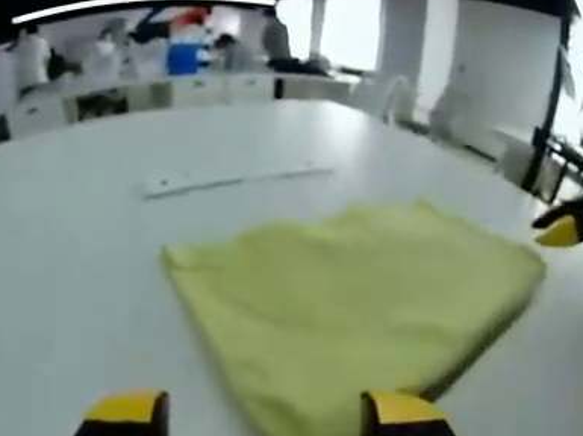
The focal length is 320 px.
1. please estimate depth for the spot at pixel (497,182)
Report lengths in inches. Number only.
24
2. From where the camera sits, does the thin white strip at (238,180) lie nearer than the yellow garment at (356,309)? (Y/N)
N
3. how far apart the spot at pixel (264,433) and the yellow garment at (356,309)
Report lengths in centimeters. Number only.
11
